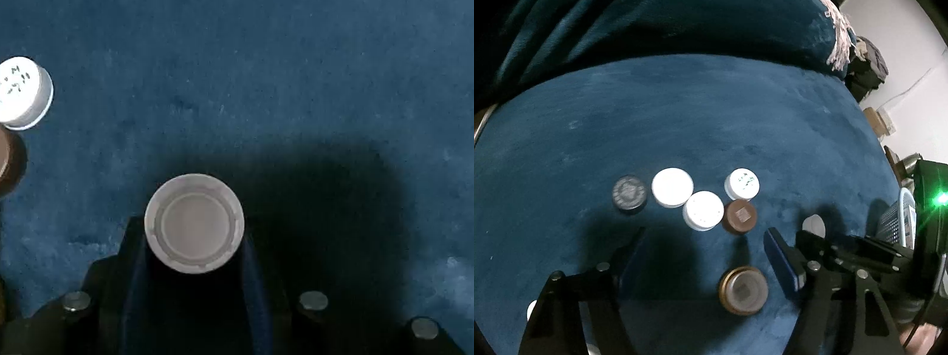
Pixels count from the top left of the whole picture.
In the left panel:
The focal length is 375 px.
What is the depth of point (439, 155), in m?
0.116
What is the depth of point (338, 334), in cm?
6.7
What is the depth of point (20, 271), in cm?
13.2
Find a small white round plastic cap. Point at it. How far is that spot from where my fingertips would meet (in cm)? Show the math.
Where the fingertips would meet: pixel (193, 245), depth ~ 12.9 cm
Small white round plastic cap: pixel (193, 223), depth ~ 11.4 cm
Forward = object depth - fingertip depth = 11.4 - 12.9 = -1.5 cm
Right of the fingertips ~ 0.0 cm
Down from the fingertips ~ -1.2 cm
Distance = sqrt(forward**2 + right**2 + down**2) = sqrt((-1.5)**2 + 0.0**2 + (-1.2)**2) = 1.9 cm
